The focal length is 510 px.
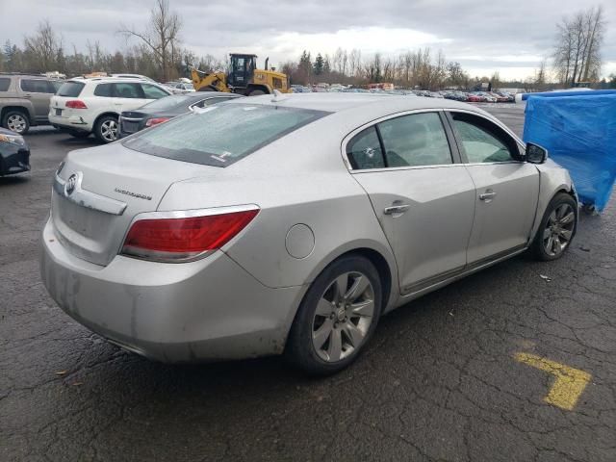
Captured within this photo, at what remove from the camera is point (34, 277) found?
425cm

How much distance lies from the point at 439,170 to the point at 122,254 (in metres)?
2.10

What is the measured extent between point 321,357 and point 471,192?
1622 mm

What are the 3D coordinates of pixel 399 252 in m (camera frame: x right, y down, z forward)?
(0.56, 0.13, 3.07)

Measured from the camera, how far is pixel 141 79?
1464 centimetres

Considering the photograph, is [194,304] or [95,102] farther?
[95,102]

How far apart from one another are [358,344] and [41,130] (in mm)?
16669

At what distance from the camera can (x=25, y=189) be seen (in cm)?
783

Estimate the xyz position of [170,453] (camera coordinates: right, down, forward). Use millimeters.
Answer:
(-617, 1003, 2289)

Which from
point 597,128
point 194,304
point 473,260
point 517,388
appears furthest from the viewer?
point 597,128

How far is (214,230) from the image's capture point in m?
2.27

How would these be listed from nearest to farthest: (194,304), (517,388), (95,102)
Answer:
(194,304), (517,388), (95,102)

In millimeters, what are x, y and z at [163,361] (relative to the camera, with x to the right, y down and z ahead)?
(-672, 605, 2357)

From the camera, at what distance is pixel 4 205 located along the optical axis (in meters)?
6.77

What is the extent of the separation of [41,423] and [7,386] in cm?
45

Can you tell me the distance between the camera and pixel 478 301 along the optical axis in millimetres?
3990

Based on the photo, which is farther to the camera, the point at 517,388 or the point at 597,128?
the point at 597,128

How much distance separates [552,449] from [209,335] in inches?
66.2

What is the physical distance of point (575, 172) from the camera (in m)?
6.84

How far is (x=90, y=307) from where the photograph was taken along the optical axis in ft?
7.88

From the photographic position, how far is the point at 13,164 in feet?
25.6

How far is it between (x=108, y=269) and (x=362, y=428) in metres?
1.43

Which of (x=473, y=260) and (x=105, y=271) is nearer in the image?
(x=105, y=271)
